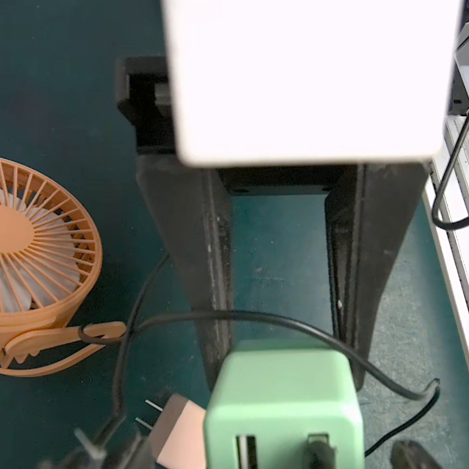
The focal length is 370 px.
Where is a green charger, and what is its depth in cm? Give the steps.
Pixel: (285, 421)
Opposite edges: (203, 427), (362, 418)
Size in the image = √((362 − 203)² + (427 − 418)²) = 159 px
Physical size ≈ 4.1 cm
Distance = focal length × physical size ÷ size in the image = 370 × 4.1 ÷ 159 = 9.5 cm
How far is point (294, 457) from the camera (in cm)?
9.4
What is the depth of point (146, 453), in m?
0.092
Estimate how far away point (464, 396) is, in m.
0.308
